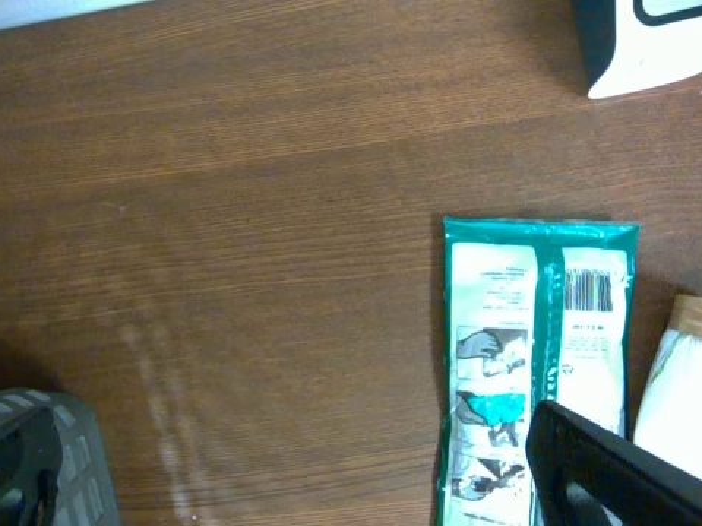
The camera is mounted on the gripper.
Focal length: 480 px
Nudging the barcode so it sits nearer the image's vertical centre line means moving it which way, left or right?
left
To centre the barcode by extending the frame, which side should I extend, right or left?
right
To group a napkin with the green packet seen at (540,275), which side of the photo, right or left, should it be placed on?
right
